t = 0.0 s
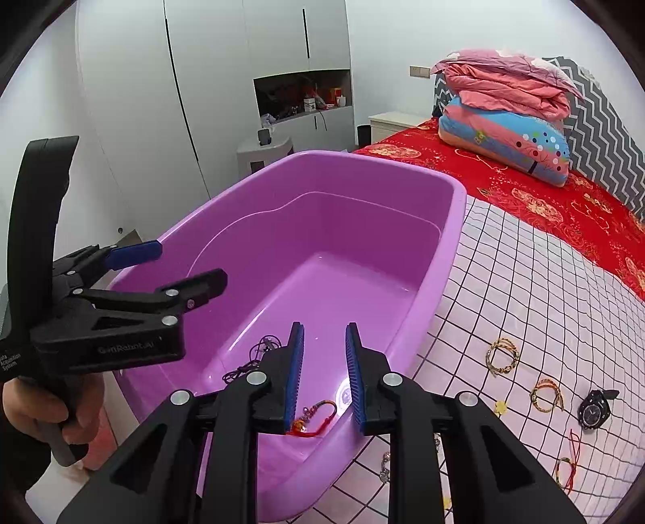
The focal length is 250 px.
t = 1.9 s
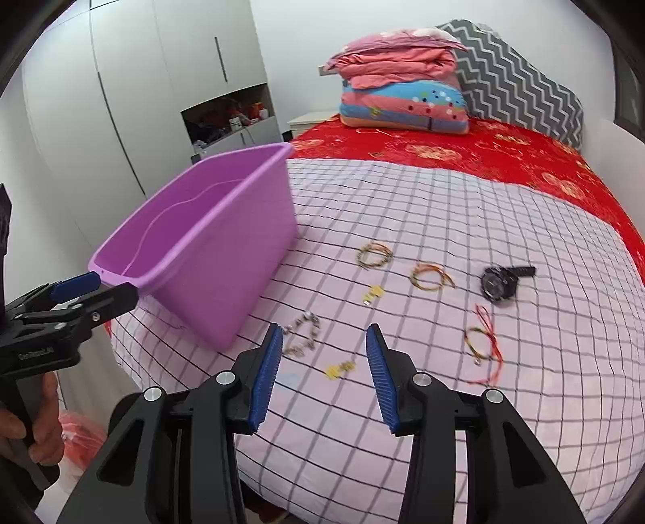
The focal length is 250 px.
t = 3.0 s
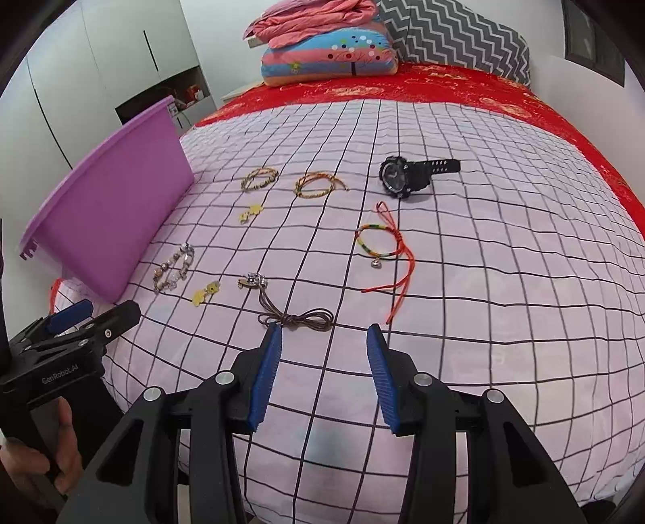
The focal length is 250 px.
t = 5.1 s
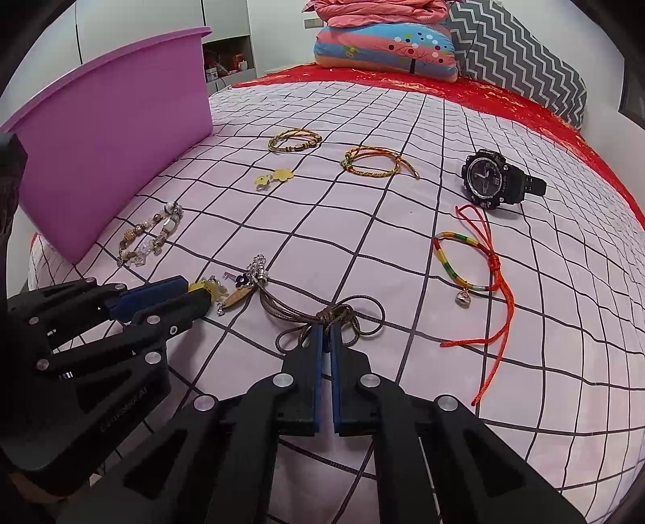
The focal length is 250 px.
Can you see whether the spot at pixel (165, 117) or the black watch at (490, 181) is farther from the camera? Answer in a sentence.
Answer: Of the spot at pixel (165, 117) and the black watch at (490, 181), the one with the larger depth is the spot at pixel (165, 117).
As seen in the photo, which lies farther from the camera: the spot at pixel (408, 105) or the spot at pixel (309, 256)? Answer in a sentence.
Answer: As for the spot at pixel (408, 105) and the spot at pixel (309, 256), the farther away is the spot at pixel (408, 105).
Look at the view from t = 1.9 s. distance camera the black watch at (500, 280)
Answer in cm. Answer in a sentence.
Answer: The black watch at (500, 280) is at a depth of 30.7 centimetres.
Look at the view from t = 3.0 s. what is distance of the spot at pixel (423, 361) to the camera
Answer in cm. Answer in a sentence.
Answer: Looking through the camera, the spot at pixel (423, 361) is about 18.0 centimetres away.
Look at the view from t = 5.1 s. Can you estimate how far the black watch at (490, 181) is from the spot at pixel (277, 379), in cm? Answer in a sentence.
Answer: The straight-line distance between the spot at pixel (277, 379) and the black watch at (490, 181) is 22.8 centimetres.
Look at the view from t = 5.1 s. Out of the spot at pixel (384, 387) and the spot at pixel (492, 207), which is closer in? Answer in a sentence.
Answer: In the depth comparison of the spot at pixel (384, 387) and the spot at pixel (492, 207), the closer one is the spot at pixel (384, 387).
